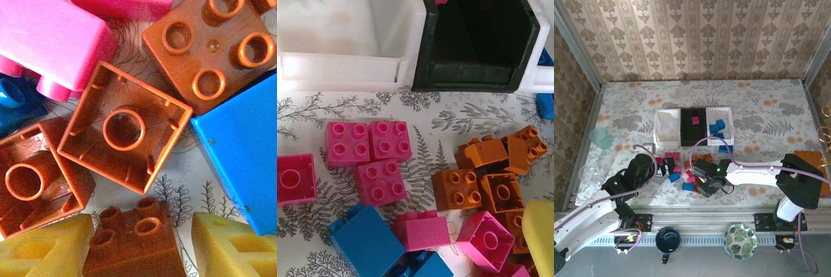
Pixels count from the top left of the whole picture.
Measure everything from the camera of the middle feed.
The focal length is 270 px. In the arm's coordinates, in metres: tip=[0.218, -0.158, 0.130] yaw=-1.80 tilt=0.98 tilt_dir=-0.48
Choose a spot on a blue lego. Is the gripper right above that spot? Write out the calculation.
Blue lego: pixel (368, 238)
Spot straight below the gripper: (342, 235)
Error right in the picture ≈ 0.017 m
Error up in the picture ≈ -0.002 m
Picture right, in the arm's axes = (cos(yaw), sin(yaw)) = (cos(-1.80), sin(-1.80)) = (-0.227, -0.974)
Picture up, in the arm's axes = (-sin(yaw), cos(yaw)) = (0.974, -0.227)
Move = error right * picture right + error up * picture up = 0.017 * (-0.227, -0.974) + (-0.002) * (0.974, -0.227) = (-0.006, -0.016) m
New position = tip + move = (0.218, -0.158) + (-0.006, -0.016) = (0.212, -0.174) m
Length of the move = sqrt((-0.006)^2 + (-0.016)^2) = 0.017 m
Lined up (within 0.02 m)? 0.017 < 0.02, so yes
